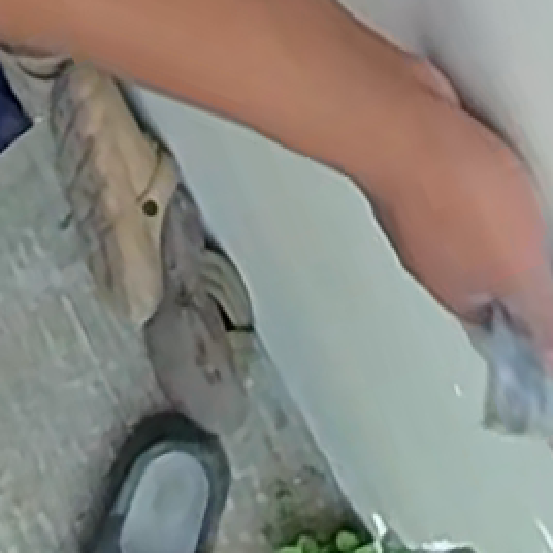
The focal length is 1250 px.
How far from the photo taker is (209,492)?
1041mm

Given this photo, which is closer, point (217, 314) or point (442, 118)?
point (442, 118)

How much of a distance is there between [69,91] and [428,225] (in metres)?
0.657

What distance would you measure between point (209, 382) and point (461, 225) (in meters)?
0.636

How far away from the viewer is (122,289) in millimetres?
1027

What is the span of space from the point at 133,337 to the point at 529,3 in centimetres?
78.5

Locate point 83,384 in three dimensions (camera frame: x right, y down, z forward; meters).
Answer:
(-0.167, 0.093, 1.096)

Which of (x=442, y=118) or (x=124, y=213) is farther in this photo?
(x=124, y=213)

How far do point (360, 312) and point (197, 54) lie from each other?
453 mm

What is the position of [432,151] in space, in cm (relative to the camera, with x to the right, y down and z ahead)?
(4.9, -3.9, 39.4)

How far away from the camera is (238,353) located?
1052mm

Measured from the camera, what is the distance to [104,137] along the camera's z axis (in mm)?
1021

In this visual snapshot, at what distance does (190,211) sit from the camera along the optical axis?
1050 millimetres

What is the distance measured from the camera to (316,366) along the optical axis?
96.6 cm

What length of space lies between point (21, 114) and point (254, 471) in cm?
37.2

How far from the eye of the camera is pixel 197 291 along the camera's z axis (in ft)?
3.433

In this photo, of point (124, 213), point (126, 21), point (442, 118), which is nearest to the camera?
point (126, 21)

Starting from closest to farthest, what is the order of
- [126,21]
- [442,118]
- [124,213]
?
[126,21] < [442,118] < [124,213]

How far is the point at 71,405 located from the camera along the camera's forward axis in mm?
1092

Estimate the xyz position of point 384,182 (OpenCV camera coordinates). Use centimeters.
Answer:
(3.4, -2.9, 39.3)

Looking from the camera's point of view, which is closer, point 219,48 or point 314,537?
point 219,48

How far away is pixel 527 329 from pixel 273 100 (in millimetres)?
130

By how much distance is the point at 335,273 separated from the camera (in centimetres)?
79.3
